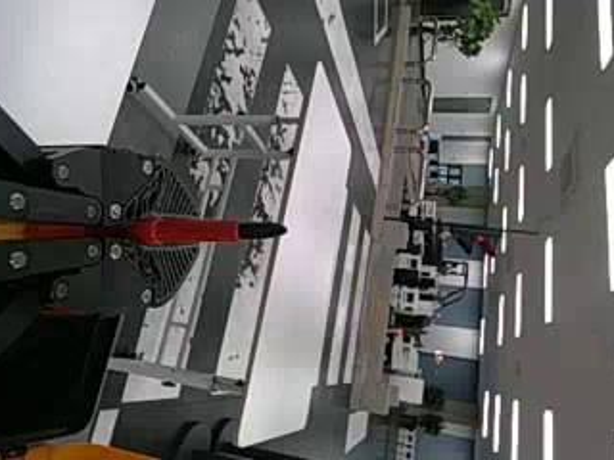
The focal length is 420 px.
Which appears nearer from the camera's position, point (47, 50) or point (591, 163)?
point (47, 50)

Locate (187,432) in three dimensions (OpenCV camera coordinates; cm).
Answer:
(-61.0, 103.7, 216.0)

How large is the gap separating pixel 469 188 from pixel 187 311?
1269.0cm

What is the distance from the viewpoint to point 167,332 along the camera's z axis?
172.6cm

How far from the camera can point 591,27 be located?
16.093 feet

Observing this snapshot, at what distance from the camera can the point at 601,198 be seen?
13.745ft

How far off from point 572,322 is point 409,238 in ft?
14.405

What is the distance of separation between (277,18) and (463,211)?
38.410 feet

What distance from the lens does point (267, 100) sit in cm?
272.9

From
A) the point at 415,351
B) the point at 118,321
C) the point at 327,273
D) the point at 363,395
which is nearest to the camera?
the point at 118,321

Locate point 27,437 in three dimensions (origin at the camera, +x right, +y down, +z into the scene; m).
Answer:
(-0.222, 0.166, 0.343)

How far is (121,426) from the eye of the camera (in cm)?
172.1

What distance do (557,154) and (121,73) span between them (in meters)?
6.780

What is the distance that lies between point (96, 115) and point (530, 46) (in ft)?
32.523

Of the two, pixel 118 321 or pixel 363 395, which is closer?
pixel 118 321

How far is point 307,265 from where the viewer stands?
56.48 inches

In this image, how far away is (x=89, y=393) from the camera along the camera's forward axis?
399 millimetres

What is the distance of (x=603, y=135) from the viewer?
4.295 metres

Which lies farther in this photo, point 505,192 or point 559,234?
point 505,192

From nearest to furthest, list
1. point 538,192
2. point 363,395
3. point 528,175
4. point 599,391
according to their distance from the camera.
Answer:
point 599,391
point 363,395
point 538,192
point 528,175

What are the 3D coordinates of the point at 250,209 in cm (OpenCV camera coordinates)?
(-35.1, -12.7, 264.4)

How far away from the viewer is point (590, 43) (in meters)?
4.963

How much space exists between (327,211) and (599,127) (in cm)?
434.6
